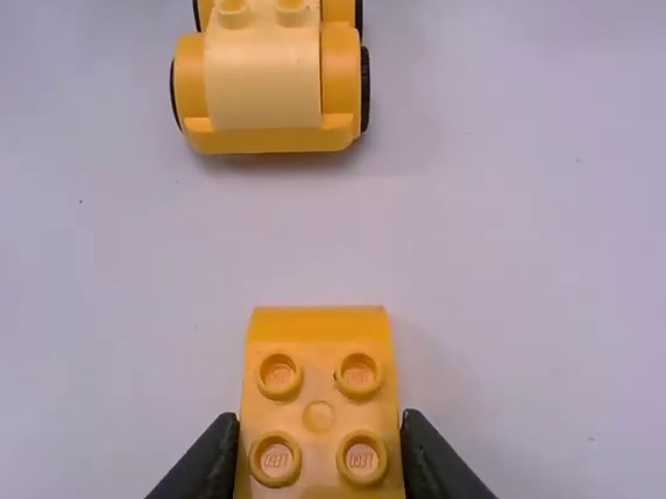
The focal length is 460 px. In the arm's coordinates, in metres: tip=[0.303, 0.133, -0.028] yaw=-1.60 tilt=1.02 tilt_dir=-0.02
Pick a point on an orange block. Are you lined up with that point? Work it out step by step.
Orange block: pixel (318, 420)
Spot straight below the gripper: (322, 437)
Gap right in the picture ≈ 0.000 m
Gap up in the picture ≈ 0.001 m
Picture right, in the arm's axes = (cos(yaw), sin(yaw)) = (cos(-1.60), sin(-1.60)) = (-0.029, -1.000)
Picture up, in the arm's axes = (-sin(yaw), cos(yaw)) = (1.000, -0.029)
Move = gap right * picture right + gap up * picture up = 0.000 * (-0.029, -1.000) + 0.001 * (1.000, -0.029) = (0.001, 0.000) m
New position = tip + move = (0.303, 0.133) + (0.001, 0.000) = (0.304, 0.133) m
Distance to move = sqrt(0.001^2 + 0.000^2) = 0.001 m
Lined up (within 0.02 m)? 0.001 < 0.02, so yes
